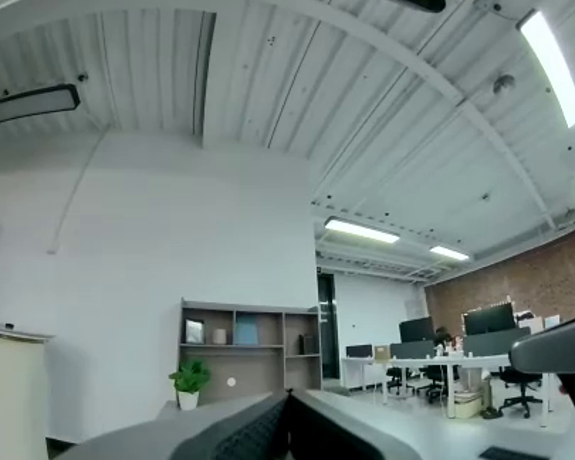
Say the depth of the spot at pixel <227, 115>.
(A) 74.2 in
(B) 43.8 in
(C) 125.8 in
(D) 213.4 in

A

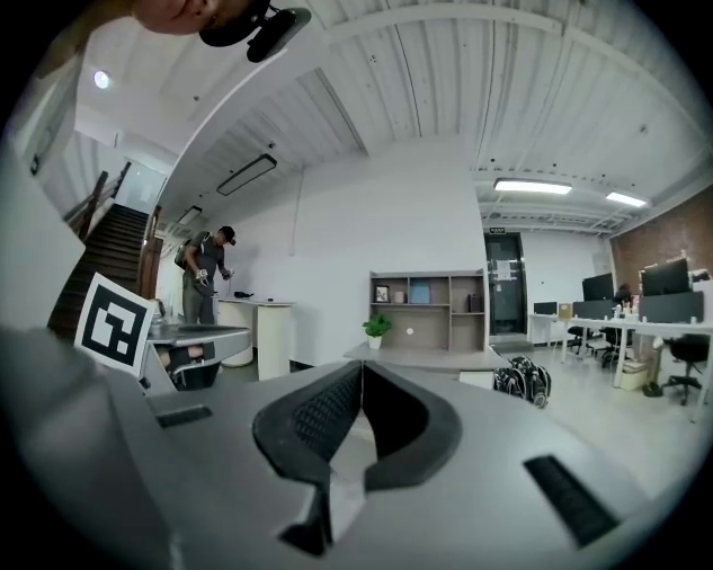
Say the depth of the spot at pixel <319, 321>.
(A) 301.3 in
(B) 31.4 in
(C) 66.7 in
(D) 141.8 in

C

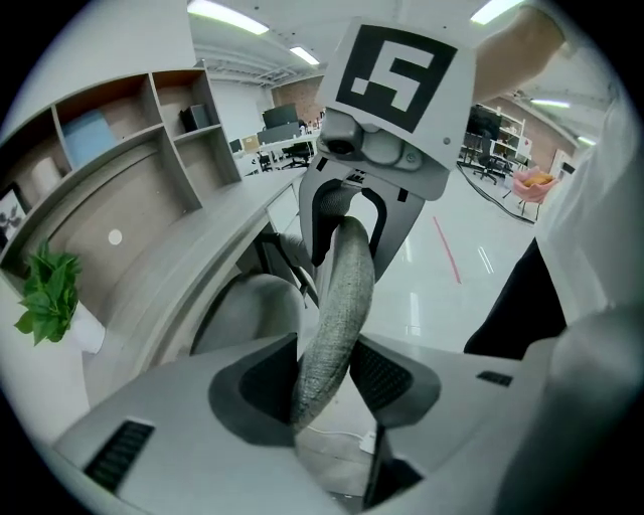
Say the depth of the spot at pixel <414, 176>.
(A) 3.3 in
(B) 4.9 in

A

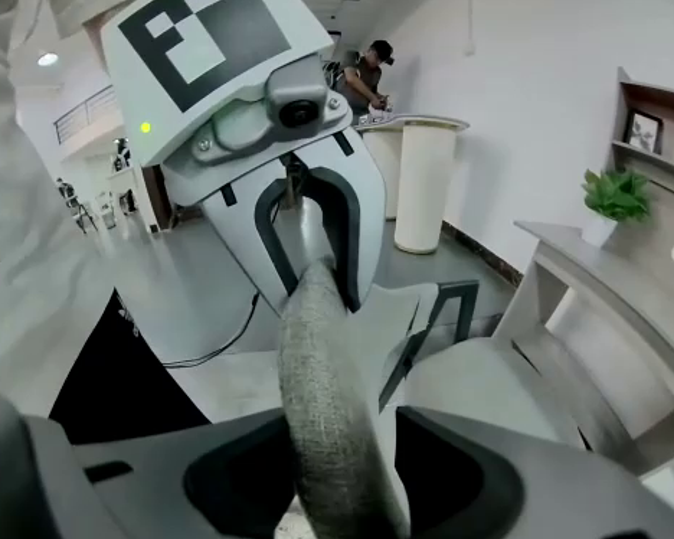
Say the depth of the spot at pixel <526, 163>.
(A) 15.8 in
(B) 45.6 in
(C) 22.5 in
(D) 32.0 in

D

